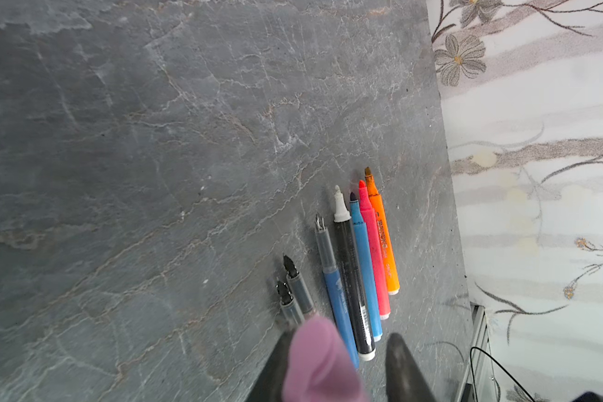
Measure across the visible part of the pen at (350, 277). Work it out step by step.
Real size: about 13.2 cm
Endpoints: (334, 189), (366, 360)
Size in the image = sqrt((366 - 334)^2 + (360 - 189)^2) = 174 px
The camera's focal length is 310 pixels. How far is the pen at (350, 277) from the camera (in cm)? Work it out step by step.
Depth = focal length * real size / size in the image = 310 * 13.2 / 174 = 23.5 cm
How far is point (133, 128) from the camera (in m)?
0.132
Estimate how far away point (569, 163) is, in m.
0.576
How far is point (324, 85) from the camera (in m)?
0.261
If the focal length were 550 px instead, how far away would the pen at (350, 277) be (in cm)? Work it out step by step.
Depth = focal length * real size / size in the image = 550 * 13.2 / 174 = 41.7 cm
